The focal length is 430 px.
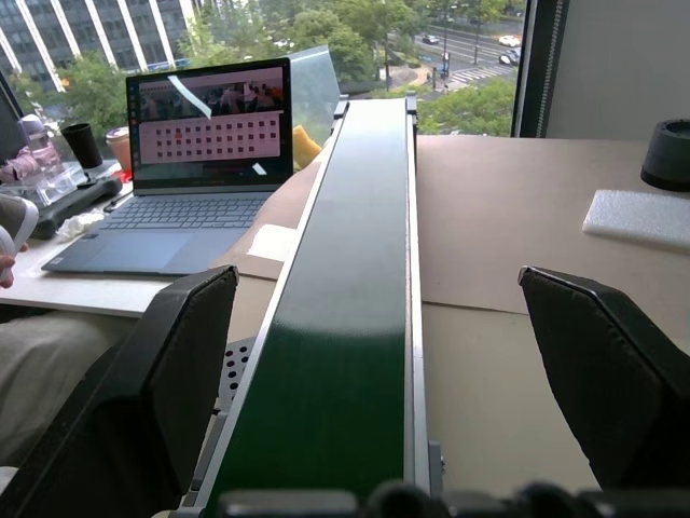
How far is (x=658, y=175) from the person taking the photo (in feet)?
1.494

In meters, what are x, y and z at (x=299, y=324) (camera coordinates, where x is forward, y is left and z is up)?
(0.239, 0.025, -0.036)

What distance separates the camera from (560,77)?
0.884 meters

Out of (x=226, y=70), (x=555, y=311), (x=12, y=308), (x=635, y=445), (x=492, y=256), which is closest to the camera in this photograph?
(x=635, y=445)

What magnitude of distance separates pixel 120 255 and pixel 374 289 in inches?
18.79

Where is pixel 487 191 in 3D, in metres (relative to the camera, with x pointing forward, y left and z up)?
(0.498, -0.171, 0.081)

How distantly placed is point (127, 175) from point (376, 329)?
84.7 cm

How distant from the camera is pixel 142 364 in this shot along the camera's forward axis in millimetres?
63

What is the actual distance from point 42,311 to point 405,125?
538mm

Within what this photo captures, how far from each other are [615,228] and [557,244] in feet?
0.198

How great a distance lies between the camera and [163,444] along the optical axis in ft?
0.209

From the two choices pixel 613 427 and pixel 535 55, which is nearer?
pixel 613 427

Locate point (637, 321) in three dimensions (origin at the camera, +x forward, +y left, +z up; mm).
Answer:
(71, -51, -10)

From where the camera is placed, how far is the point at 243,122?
28.57 inches

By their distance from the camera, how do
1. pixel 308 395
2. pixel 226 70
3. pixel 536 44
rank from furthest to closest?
pixel 536 44, pixel 226 70, pixel 308 395

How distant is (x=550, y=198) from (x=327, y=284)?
33.0 cm

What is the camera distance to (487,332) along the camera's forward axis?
31.8 centimetres

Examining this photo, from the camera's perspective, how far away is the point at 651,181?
1.530ft

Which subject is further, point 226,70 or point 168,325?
point 226,70

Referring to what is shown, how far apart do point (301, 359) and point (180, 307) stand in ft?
0.484

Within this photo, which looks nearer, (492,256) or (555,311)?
(555,311)

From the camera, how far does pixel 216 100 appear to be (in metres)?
0.733

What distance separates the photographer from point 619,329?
70mm
